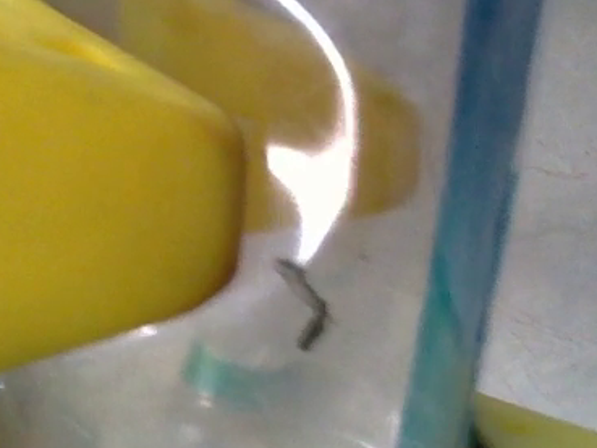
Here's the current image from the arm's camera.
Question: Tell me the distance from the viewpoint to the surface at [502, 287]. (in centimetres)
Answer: 24.2

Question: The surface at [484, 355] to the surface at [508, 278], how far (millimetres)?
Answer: 29

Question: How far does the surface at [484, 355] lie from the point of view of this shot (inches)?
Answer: 9.6

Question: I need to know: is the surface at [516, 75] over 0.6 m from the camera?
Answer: Nope.

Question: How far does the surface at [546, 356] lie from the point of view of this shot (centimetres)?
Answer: 23.0

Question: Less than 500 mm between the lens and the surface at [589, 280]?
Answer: Yep.

